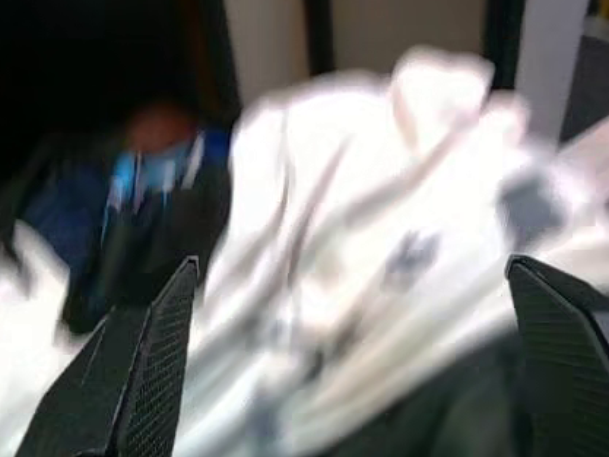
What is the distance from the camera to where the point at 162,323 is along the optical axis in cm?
9.0

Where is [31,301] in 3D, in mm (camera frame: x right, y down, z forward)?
(-99, 26, 211)

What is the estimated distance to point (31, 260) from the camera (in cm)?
22.3

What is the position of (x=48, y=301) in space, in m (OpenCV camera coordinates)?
(-0.091, 0.026, 0.208)

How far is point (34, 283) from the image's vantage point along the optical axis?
0.707 ft

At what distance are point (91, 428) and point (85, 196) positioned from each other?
6.52 inches

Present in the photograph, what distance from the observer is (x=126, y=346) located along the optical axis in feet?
0.265

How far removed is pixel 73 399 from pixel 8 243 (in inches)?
7.23

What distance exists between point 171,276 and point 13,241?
0.528 feet

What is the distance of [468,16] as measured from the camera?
34.34 inches

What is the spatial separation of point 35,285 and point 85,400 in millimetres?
158

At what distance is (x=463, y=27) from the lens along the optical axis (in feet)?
2.879

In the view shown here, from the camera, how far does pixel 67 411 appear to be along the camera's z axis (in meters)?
0.072

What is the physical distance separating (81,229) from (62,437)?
15.9cm

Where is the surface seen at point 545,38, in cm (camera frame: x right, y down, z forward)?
(40.5, -32.0, 97.3)

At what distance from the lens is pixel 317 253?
0.622 ft

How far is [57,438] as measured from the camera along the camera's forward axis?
0.069 metres
